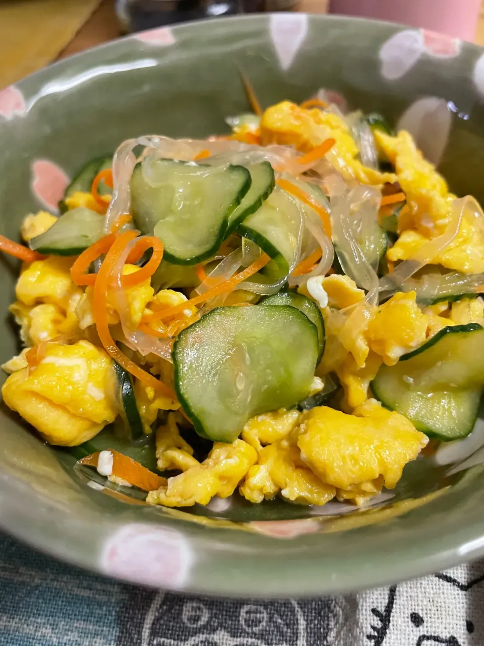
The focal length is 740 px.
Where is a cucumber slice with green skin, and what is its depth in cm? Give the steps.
Location: (242, 366)
Opposite edges: (181, 401), (315, 325)
Apparent size = sqrt((315 - 181)^2 + (401 - 325)^2) = 154 px
Physical size: about 3.9 cm
Depth = focal length * physical size / apparent size = 740 * 3.9 / 154 = 18.7 cm
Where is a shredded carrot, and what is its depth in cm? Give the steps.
Location: (104, 315)
Opposite edges: (110, 247), (146, 385)
Apparent size = sqrt((146 - 110)^2 + (385 - 247)^2) = 143 px
Physical size: about 3.7 cm
Depth = focal length * physical size / apparent size = 740 * 3.7 / 143 = 19.1 cm
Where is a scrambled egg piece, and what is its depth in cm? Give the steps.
Location: (315, 134)
Opposite edges: (266, 110), (395, 179)
Apparent size = sqrt((395 - 266)^2 + (179 - 110)^2) = 146 px
Physical size: about 4.6 cm
Depth = focal length * physical size / apparent size = 740 * 4.6 / 146 = 23.3 cm
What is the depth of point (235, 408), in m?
0.19
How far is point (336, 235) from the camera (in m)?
0.21
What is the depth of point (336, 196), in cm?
21.7
